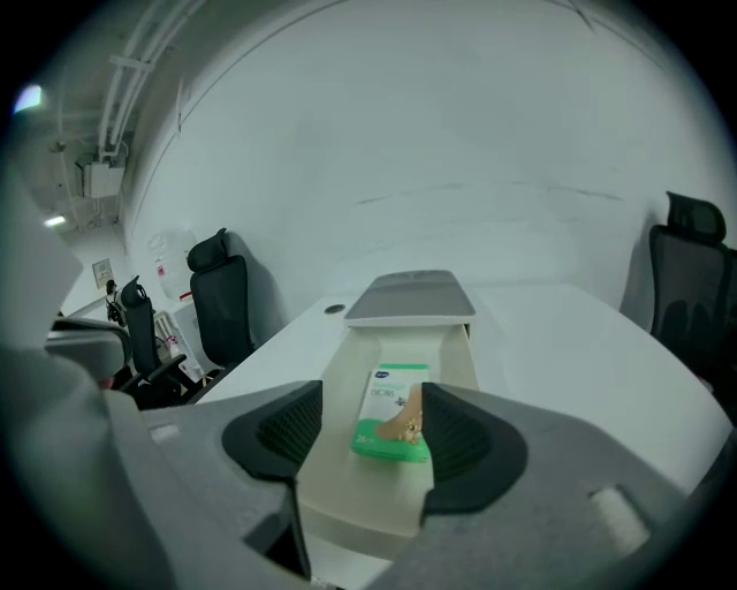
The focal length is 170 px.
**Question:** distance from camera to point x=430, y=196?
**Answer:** Estimated at 0.461 m.

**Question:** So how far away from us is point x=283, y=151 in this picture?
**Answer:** Its depth is about 0.507 m.

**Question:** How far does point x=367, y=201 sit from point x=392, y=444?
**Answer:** I get 0.581 m.

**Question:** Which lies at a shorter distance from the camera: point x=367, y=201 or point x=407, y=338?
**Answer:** Point x=407, y=338 is in front.

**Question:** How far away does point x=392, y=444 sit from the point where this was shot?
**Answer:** Approximately 0.133 m.

